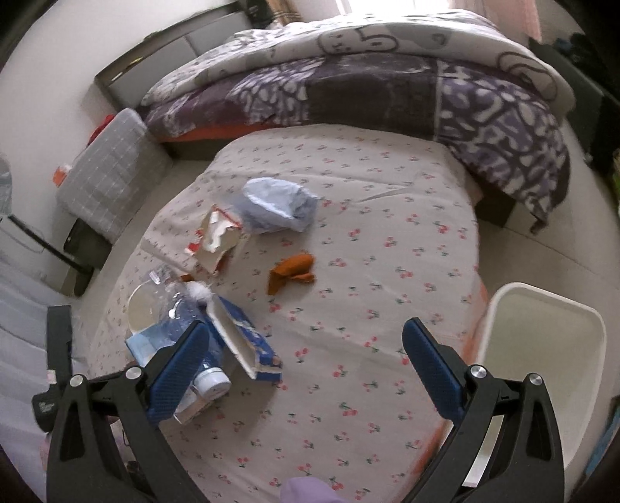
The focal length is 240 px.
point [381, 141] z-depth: 348 mm.
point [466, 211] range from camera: 249 mm.
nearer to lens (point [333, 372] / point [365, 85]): Point [333, 372].
